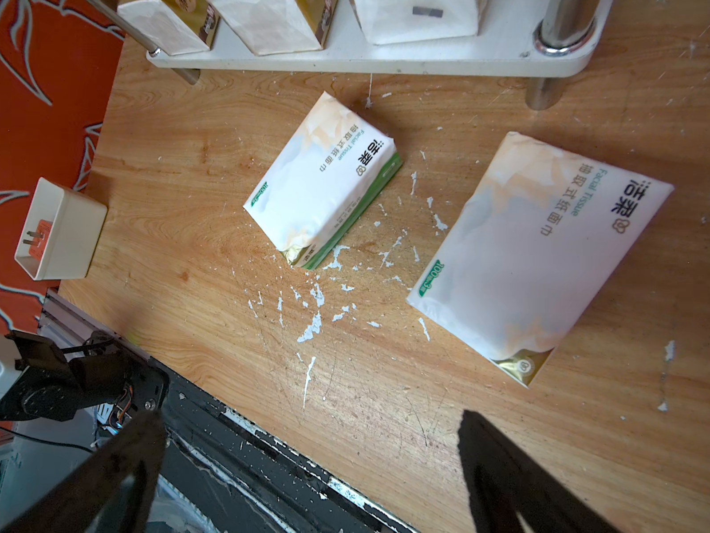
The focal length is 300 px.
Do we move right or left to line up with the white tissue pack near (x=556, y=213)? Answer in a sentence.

To reach the white tissue pack near (x=556, y=213), the hand has to go right.

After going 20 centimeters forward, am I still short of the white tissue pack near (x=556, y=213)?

no

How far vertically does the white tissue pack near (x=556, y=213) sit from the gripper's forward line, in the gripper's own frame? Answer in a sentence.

Measured in the wrist cam image, the white tissue pack near (x=556, y=213)'s vertical distance from the end effector's aim line is 2.9 centimeters up.

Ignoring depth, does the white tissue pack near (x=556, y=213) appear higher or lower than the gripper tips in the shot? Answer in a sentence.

In the shot, the white tissue pack near (x=556, y=213) appears higher than the gripper tips.

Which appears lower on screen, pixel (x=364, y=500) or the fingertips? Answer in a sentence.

In the image, pixel (x=364, y=500) appears lower than the fingertips.

